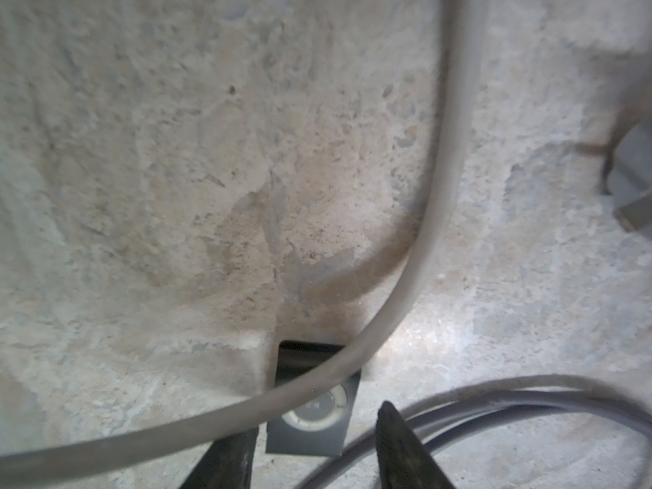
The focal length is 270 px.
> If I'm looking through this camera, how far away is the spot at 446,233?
84 mm
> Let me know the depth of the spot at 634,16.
71 mm
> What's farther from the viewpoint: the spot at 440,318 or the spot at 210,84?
the spot at 440,318
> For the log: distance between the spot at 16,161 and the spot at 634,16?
153 mm
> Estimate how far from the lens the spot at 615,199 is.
81 mm
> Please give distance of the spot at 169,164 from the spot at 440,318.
94 mm
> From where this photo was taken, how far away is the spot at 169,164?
70 mm
